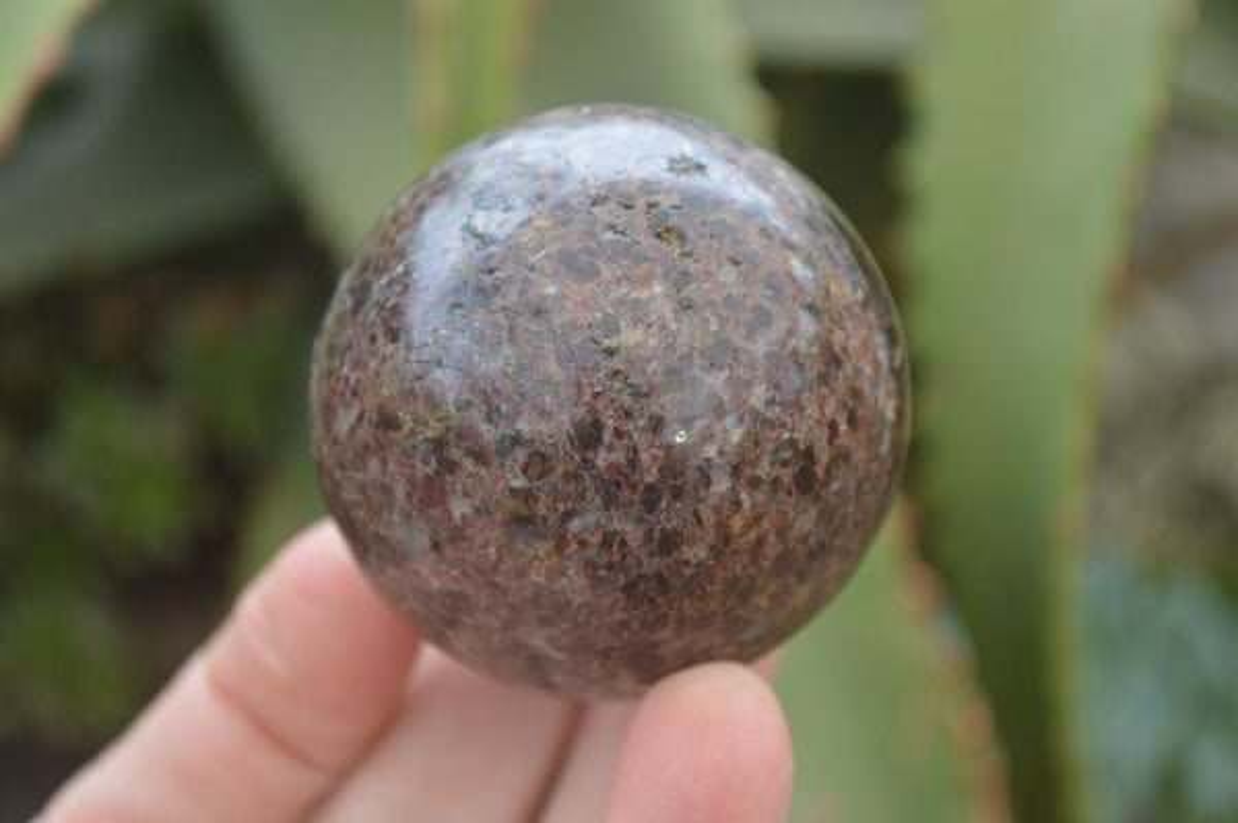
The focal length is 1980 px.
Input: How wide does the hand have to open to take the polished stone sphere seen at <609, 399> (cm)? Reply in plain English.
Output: My estimate is 5.7 cm.
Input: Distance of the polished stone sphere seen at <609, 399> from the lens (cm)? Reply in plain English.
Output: Around 18.5 cm.
